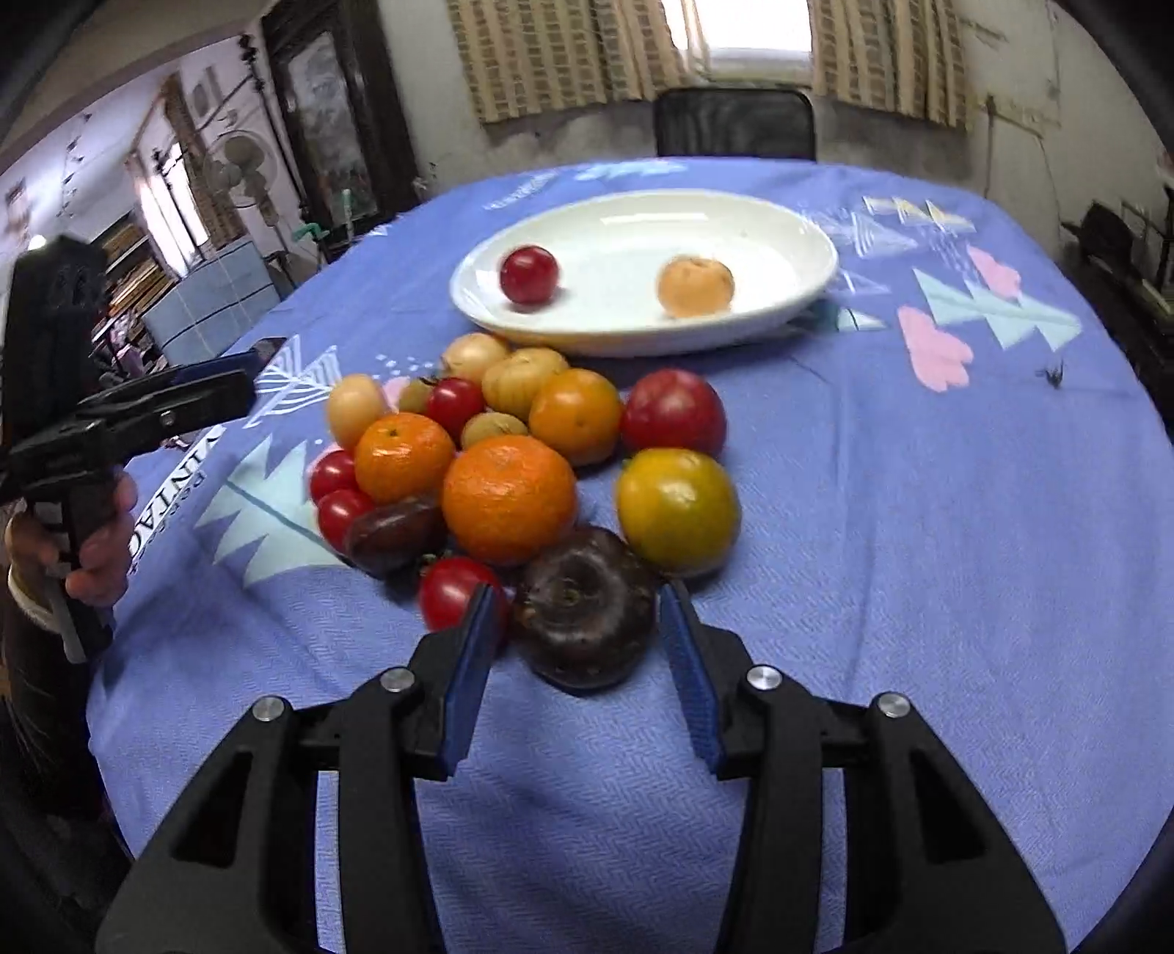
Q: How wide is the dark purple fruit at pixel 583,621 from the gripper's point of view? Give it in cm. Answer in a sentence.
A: The span of the dark purple fruit at pixel 583,621 from edge to edge is 4.6 centimetres.
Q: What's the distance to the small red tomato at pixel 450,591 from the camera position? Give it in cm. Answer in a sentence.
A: The depth of the small red tomato at pixel 450,591 is 13.1 centimetres.
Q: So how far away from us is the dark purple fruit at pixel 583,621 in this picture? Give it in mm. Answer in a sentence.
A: Measured from the camera, the dark purple fruit at pixel 583,621 is 122 millimetres away.
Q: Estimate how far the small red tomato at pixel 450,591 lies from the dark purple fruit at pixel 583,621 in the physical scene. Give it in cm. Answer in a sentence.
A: The dark purple fruit at pixel 583,621 and the small red tomato at pixel 450,591 are 4.2 centimetres apart.
